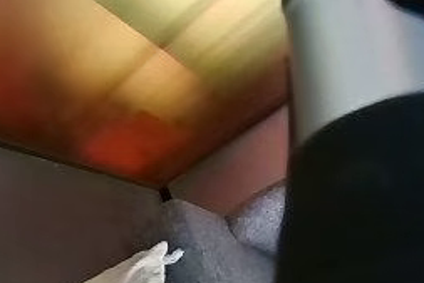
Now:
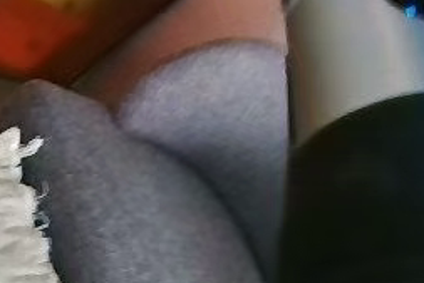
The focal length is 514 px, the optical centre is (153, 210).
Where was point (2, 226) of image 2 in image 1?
out of view
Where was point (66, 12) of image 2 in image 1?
[175, 128]
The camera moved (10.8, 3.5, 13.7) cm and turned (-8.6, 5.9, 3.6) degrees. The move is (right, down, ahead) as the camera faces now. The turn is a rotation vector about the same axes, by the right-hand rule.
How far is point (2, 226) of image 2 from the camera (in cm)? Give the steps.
Same point in image 1: out of view, so can't triangulate
Estimated depth: about 57.8 cm
